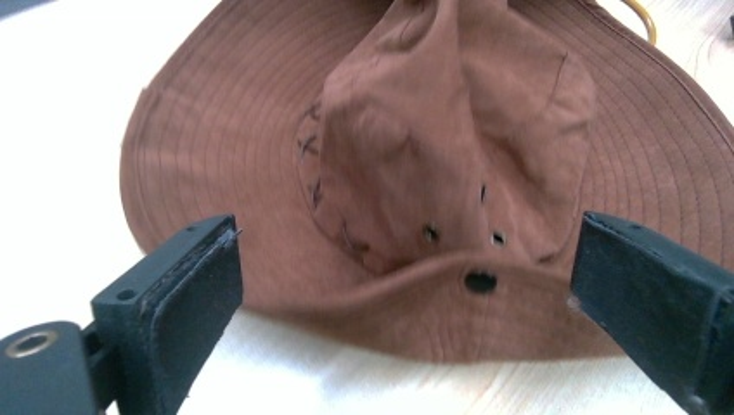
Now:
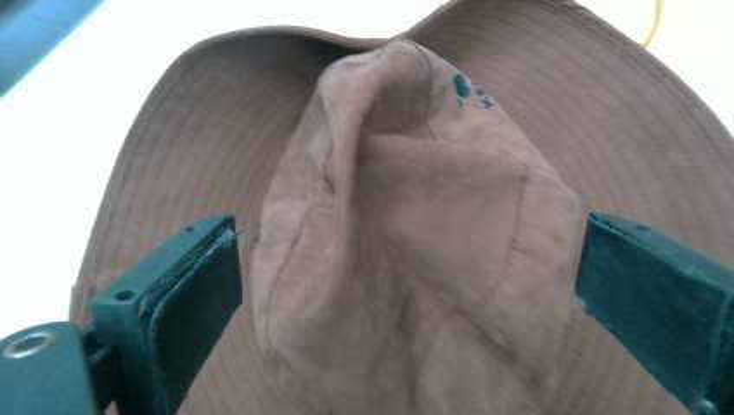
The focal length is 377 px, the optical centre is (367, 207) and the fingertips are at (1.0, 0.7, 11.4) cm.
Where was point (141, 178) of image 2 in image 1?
[221, 40]
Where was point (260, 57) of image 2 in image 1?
out of view
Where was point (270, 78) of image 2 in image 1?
[348, 2]
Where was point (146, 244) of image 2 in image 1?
[210, 90]
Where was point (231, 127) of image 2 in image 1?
[305, 29]
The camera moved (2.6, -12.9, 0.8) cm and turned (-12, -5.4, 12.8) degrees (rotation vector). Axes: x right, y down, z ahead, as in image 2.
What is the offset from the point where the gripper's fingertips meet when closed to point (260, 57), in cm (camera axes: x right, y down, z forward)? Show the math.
Match in image 1: out of view, so can't triangulate
Estimated depth ≈ 23.8 cm
Right of the camera = (x - centre x) × depth / focal length = (260 - 367) × 23.8 / 377 = -6.8 cm
Down from the camera = (y - centre y) × depth / focal length = (57 - 207) × 23.8 / 377 = -9.5 cm
Offset = (right, down, depth) - fingertips = (-6.8, -9.5, 23.8) - (1.0, 0.7, 11.4) = (-7.8, -10.2, 12.4) cm
Between the fingers? no
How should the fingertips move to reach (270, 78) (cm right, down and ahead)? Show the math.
Match in image 1: (348, 2)
Lens distortion: small
Corrected for the turn = (348, 2) rotated by (12, 5.4, -12.8) degrees = (322, -106)
Shift in y = -106 - 78 = -184 px
Pixels from centre = -106 - 207 = -313 px
Depth = (focal length × move down - pixels from centre × move ahead) / shift = (377 × (-12.9) - (-313) × 0.8) / (-184) = (-4863.3 - (-250.4)) / (-184) = -4612.9 / (-184) = 25.1 cm
Right of the camera = (x - centre x) × depth / focal length = (270 - 367) × 25.1 / 377 = -6.5 cm
Down from the camera = (y - centre y) × depth / focal length = (78 - 207) × 25.1 / 377 = -8.6 cm
Offset = (right, down, depth) - fingertips = (-6.5, -8.6, 25.1) - (1.0, 0.7, 11.4) = (-7.5, -9.3, 13.7) cm
Between the fingers? no
